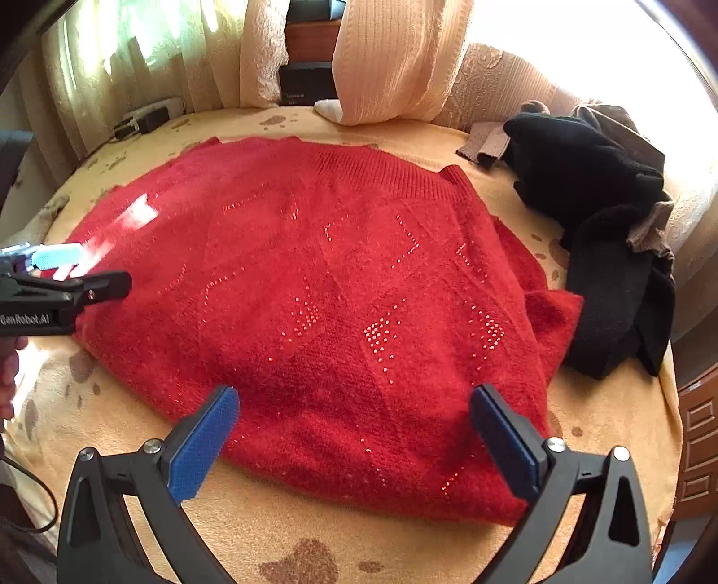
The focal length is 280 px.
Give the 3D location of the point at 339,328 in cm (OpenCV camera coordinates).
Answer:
(-0.7, 1.2, 14.7)

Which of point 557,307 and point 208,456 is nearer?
point 208,456

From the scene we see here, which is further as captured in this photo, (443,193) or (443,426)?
(443,193)

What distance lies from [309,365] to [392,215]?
0.135 meters

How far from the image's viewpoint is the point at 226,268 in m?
0.165

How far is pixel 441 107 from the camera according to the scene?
29.0cm

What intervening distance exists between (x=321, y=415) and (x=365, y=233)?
12.4cm

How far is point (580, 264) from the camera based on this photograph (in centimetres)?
17.8

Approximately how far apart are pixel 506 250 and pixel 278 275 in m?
0.178

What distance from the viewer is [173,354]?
136 mm

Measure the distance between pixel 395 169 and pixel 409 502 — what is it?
0.859 feet

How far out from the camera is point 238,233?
18.5 centimetres

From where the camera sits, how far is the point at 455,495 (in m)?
0.097

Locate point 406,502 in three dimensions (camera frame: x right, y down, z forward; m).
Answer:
(0.024, 0.089, 0.101)

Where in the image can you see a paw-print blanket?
[597,431]

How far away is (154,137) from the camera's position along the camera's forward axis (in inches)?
14.43

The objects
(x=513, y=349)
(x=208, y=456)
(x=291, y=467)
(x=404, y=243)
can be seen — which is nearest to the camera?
(x=208, y=456)

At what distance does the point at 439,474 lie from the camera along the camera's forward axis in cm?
10.3
